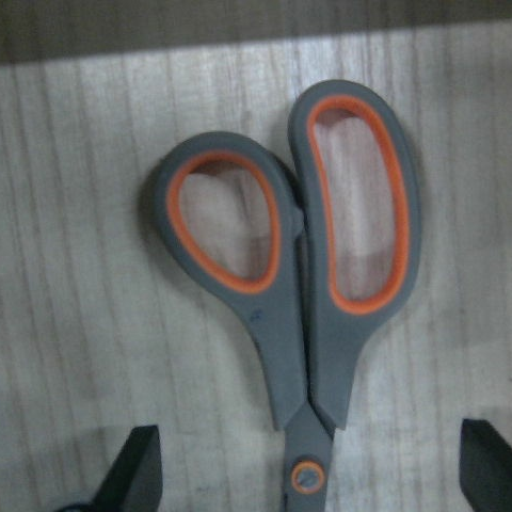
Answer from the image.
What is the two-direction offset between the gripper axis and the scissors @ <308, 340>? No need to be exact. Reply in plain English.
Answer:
Roughly 0 cm right and 3 cm up.
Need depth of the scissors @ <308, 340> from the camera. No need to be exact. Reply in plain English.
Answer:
Depth: 16 cm.
